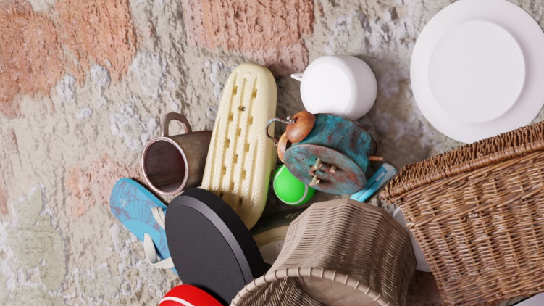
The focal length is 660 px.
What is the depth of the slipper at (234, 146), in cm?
99.6
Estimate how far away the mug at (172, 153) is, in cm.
103.0
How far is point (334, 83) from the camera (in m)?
0.887
